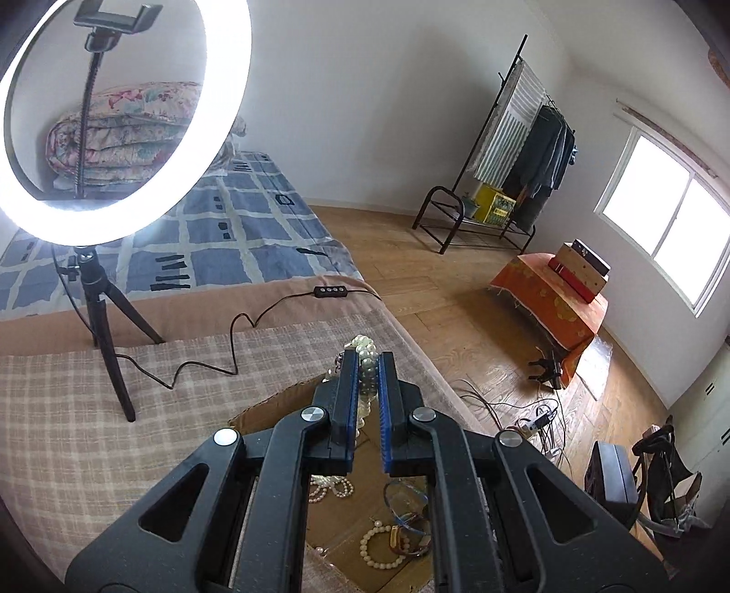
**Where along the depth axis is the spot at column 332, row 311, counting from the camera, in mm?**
Roughly 513 mm

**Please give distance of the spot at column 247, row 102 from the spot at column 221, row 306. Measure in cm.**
Roughly 117.6 cm

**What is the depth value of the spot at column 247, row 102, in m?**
Roughly 1.059 m

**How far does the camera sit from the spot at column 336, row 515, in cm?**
Roughly 23.6 cm

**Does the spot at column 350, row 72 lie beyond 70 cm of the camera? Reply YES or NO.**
YES

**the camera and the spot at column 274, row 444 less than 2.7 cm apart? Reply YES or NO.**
NO

